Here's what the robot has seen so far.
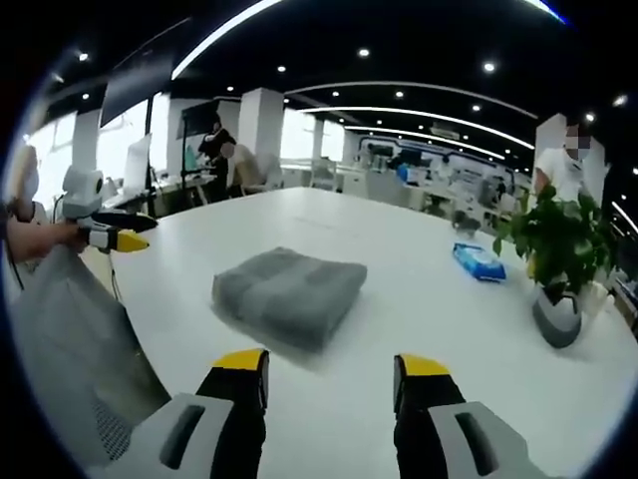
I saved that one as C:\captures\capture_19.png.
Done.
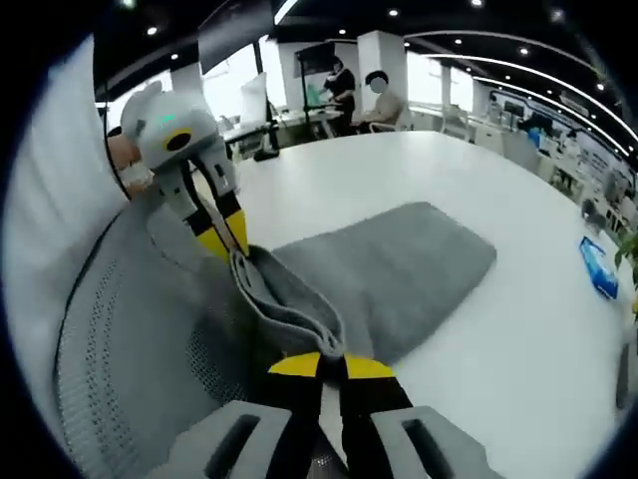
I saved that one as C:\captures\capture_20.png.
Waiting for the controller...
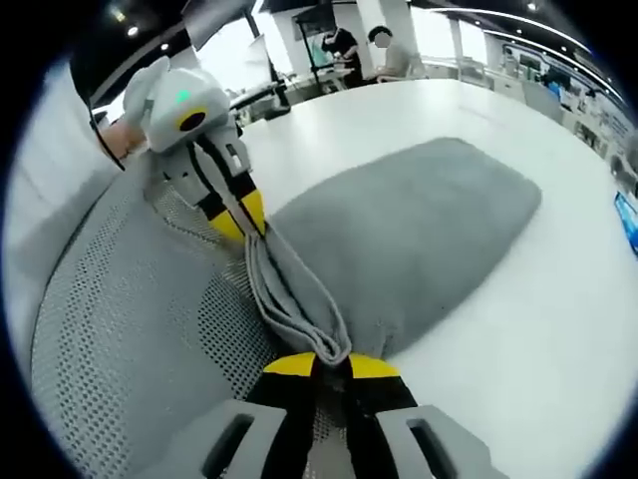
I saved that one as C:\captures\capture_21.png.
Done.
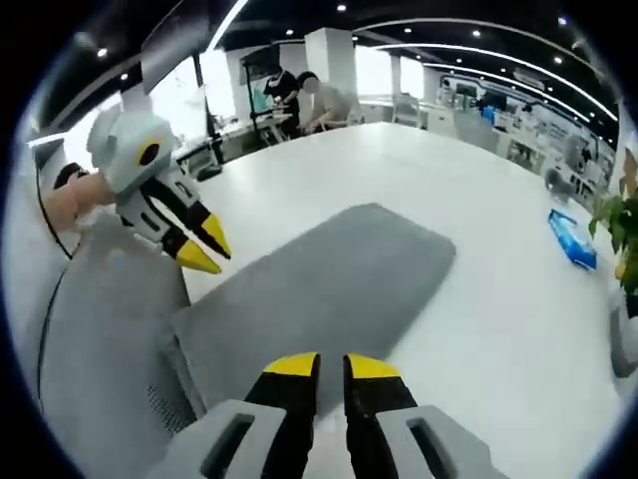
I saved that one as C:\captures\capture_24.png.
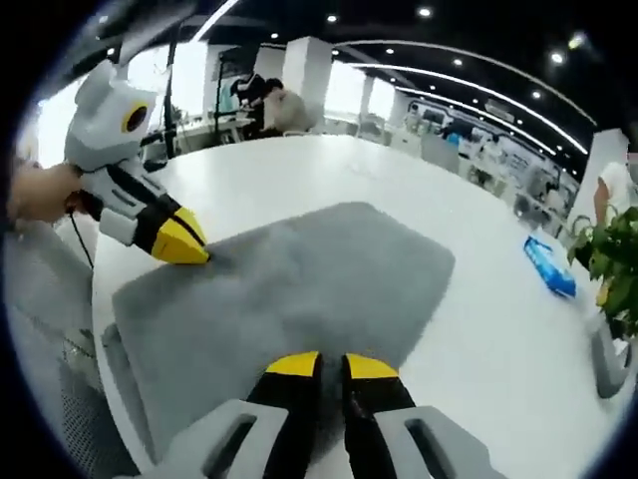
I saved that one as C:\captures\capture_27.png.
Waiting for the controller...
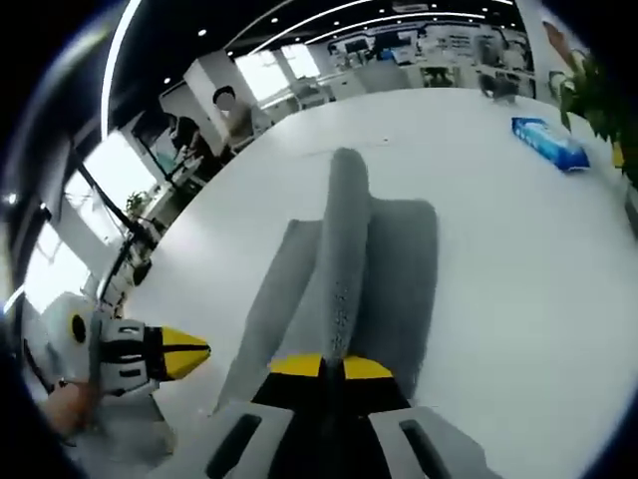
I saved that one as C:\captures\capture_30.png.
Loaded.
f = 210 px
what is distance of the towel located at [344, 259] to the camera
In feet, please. 0.4
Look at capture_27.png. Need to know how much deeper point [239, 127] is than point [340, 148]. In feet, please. 3.5
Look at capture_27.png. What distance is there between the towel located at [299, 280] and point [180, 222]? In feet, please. 0.4
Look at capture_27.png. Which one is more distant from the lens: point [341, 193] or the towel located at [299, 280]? point [341, 193]
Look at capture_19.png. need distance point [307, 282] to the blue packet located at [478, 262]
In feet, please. 1.4
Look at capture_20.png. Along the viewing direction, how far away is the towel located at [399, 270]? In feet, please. 0.8
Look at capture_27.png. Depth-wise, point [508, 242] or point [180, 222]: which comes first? point [180, 222]
